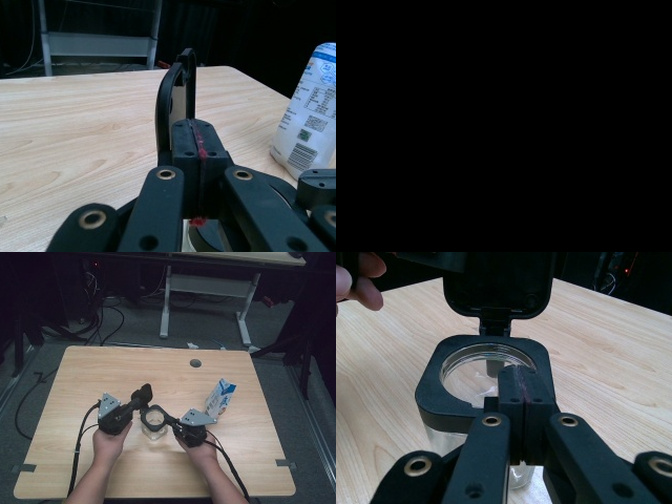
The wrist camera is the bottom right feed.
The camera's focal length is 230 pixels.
Would the desk seen at (638, 351) be more than 0.1 m from the camera in this shot? Answer in JSON.
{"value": true}
Camera-to-point (531, 487) range, in metres? Answer in JSON.
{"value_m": 0.163}
how far away is point (549, 419) from the camera in this shot
Report lengths in metres. Answer in JSON.
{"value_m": 0.075}
I need to know: is point (397, 361) over 0.4 m from the camera? Answer in JSON.
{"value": false}
